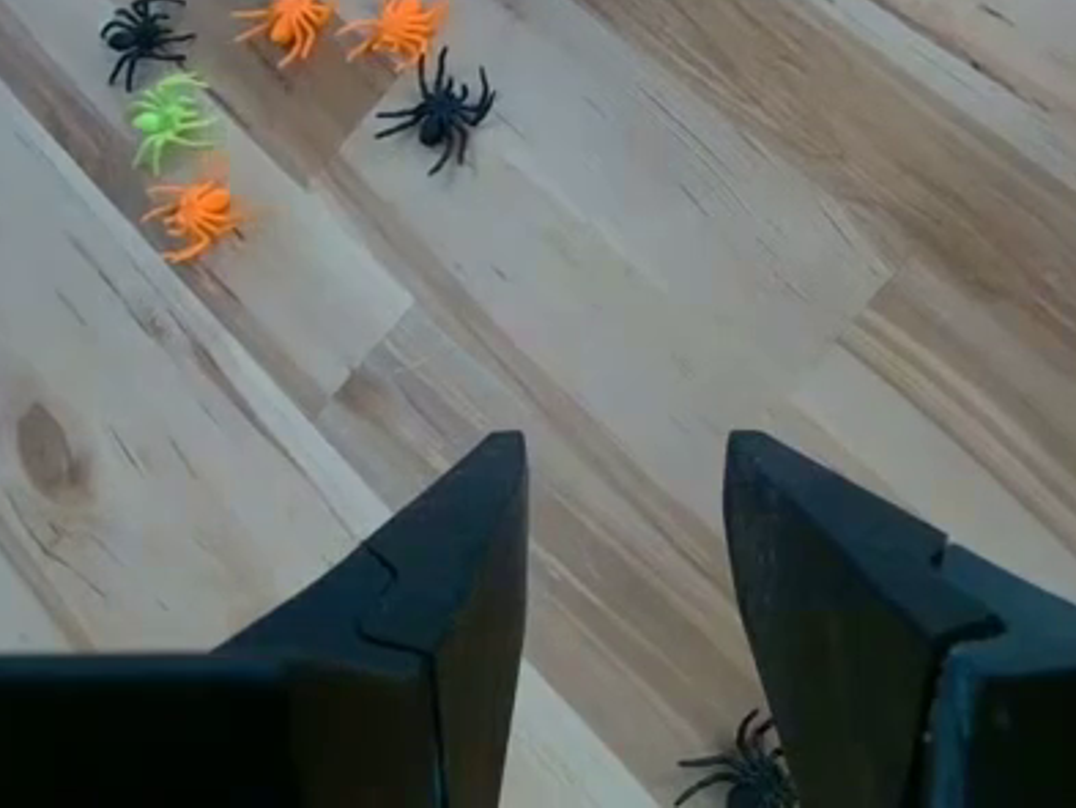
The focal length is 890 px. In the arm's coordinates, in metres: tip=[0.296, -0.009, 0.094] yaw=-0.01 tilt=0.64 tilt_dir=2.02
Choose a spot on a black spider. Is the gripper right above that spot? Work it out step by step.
Black spider: pixel (748, 765)
Spot straight below the gripper: (742, 487)
Error right in the image ≈ 0.000 m
Error up in the image ≈ -0.061 m
Image right, in the arm's axes = (cos(yaw), sin(yaw)) = (cos(-0.01), sin(-0.01)) = (1.000, -0.010)
Image up, in the arm's axes = (-sin(yaw), cos(yaw)) = (0.010, 1.000)
Move = error right × image right + error up × image up = 0.000 × (1.000, -0.010) + (-0.061) × (0.010, 1.000) = (-0.001, -0.061) m
New position = tip + move = (0.296, -0.009) + (-0.001, -0.061) = (0.295, -0.070) m
Distance to move = √((-0.001)² + (-0.061)²) = 0.061 m
Lined up (within 0.02 m)? 0.061 ≥ 0.02, so no
